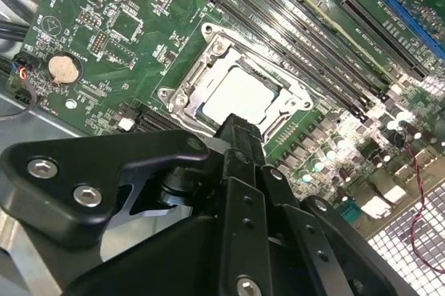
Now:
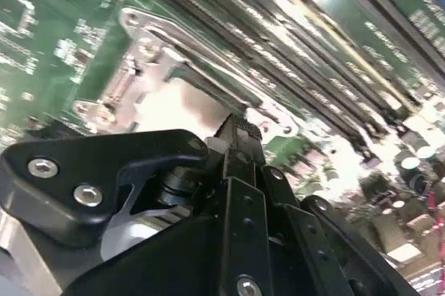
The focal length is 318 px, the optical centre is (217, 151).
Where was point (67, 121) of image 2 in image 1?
[151, 104]
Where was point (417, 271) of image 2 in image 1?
[405, 207]
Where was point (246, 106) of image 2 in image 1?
[280, 87]
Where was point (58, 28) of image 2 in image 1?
[158, 37]
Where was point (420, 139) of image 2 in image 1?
[396, 107]
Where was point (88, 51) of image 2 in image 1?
[175, 52]
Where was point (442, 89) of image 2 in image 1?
[407, 71]
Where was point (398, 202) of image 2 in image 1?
[387, 157]
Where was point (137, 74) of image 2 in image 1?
[208, 66]
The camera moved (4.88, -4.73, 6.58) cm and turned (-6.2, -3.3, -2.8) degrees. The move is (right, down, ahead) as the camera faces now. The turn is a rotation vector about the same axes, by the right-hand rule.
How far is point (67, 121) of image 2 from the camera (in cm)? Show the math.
In image 1: (151, 104)
Lens distortion: small
Without the rotation = (151, 104) rotated by (6.2, 3.3, 2.8) degrees = (172, 66)
Shift in x = 172 - 67 = 105 px
Pixels from centre = 172 - 217 = -45 px
Depth = (focal length × move right - pixels from centre × move ahead) / shift = (318 × 4.88 - (-45) × 6.58) / 105 = (1551.84 - (-296.1)) / 105 = 1847.94 / 105 = 17.6 cm
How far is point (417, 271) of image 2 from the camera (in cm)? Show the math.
In image 1: (405, 207)
Lens distortion: small
Without the rotation = (405, 207) rotated by (6.2, 3.3, 2.8) degrees = (425, 183)
Shift in y = 183 - 271 = -88 px
Pixels from centre = 183 - 151 = 32 px
Depth = (focal length × move down - pixels from centre × move ahead) / shift = (318 × (-4.73) - 32 × 6.58) / (-88) = (-1504.14 - 210.56) / (-88) = -1714.7 / (-88) = 19.5 cm
